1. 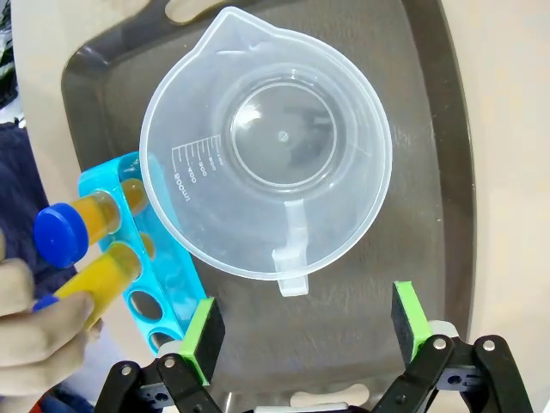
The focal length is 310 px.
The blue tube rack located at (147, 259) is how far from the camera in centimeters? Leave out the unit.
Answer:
19.6
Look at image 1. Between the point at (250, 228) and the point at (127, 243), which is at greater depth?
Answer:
point at (127, 243)
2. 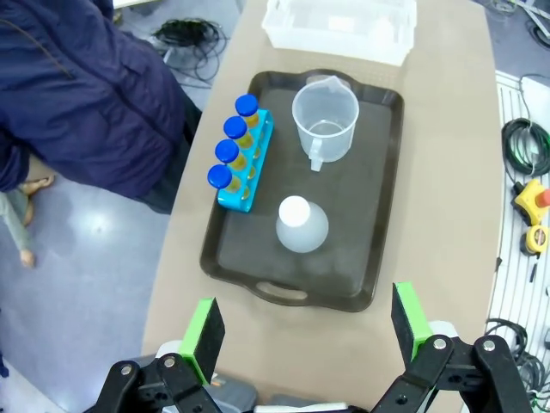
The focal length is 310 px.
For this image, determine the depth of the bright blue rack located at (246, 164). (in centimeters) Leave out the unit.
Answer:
48.6
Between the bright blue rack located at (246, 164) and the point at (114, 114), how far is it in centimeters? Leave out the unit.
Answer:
28.4
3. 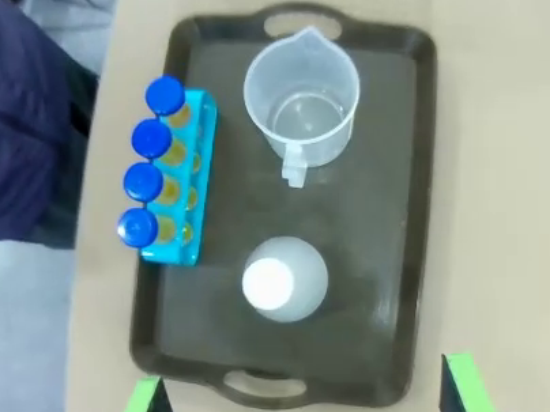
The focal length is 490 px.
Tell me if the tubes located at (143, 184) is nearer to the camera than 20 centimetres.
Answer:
No.
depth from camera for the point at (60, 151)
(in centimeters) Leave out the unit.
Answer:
66.1
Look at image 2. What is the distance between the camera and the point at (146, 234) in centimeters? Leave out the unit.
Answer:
155.4
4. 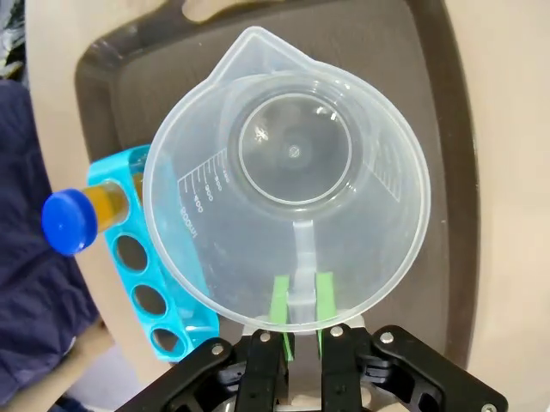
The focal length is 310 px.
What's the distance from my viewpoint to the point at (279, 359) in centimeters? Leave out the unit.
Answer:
9.2
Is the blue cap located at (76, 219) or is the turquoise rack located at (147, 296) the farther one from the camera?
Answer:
turquoise rack
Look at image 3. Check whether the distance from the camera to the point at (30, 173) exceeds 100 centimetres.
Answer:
No.
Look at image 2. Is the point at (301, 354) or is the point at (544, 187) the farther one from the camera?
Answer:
point at (544, 187)
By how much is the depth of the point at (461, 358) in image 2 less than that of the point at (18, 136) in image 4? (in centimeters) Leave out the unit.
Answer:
18.1
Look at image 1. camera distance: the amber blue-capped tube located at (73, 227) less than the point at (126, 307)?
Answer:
Yes.
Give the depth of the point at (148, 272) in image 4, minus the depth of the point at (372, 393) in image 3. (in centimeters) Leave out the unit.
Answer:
-26.0
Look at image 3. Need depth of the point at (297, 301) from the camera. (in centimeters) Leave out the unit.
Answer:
39.8
